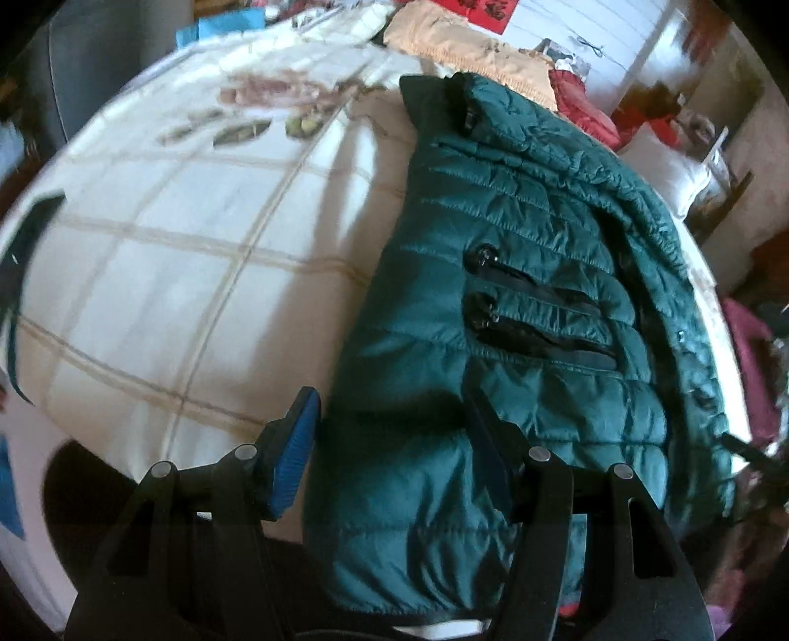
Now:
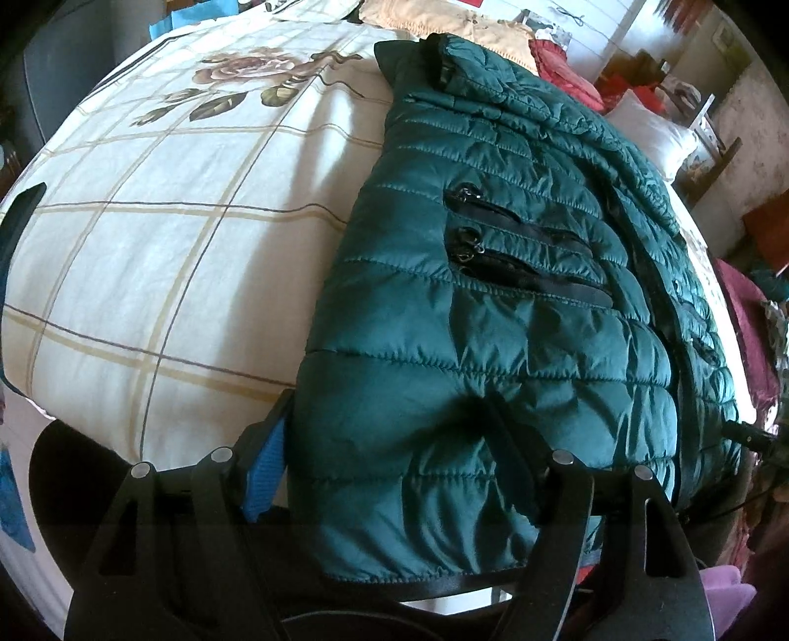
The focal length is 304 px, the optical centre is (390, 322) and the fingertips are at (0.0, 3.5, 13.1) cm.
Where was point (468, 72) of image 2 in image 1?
[493, 119]
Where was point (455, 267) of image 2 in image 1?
[470, 334]
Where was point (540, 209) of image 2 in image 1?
[554, 267]
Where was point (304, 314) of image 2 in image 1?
[324, 373]
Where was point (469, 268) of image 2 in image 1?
[483, 335]
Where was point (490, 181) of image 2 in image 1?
[508, 240]
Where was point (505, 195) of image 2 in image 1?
[521, 254]
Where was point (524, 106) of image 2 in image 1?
[545, 155]
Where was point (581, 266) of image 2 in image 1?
[589, 327]
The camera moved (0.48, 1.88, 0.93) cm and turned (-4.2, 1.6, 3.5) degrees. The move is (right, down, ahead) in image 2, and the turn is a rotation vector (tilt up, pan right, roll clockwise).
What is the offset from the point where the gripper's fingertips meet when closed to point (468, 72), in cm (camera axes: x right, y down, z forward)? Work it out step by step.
Match in image 1: (493, 119)
Lens distortion: too large to triangulate
Depth ≈ 18.6 cm
Right of the camera ≈ 6.7 cm
Down from the camera ≈ -21.2 cm
From the fingertips = (right, down, depth) - fingertips = (6.7, -21.2, 18.6) - (0.0, 3.5, 13.1) = (6.7, -24.7, 5.5) cm
Between the fingers? no
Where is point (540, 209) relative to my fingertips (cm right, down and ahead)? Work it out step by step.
Match in image 1: (554, 267)
Lens distortion: too large to triangulate
Depth ≈ 17.7 cm
Right of the camera ≈ 10.1 cm
Down from the camera ≈ -7.7 cm
From the fingertips = (right, down, depth) - fingertips = (10.1, -7.7, 17.7) - (0.0, 3.5, 13.1) = (10.1, -11.2, 4.6) cm
Between the fingers? no
